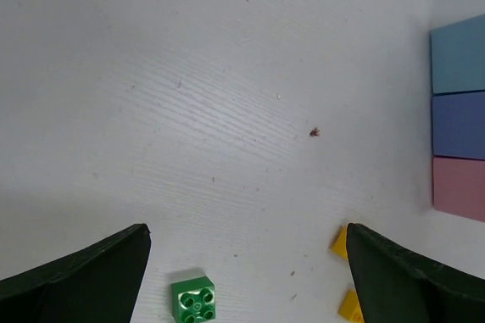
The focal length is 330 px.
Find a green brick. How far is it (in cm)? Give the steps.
Position in the image: (192, 296)
Opposite edges: (172, 306), (215, 297)
Span in the image = √((215 - 172)² + (306 - 297)²) = 44 px
Physical span ≈ 3.5 cm
Distance from the camera = focal length · physical span / span in the image = 330 · 3.5 / 44 = 26.2 cm
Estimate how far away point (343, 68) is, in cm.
32.4
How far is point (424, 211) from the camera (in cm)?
42.7
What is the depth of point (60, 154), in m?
0.222
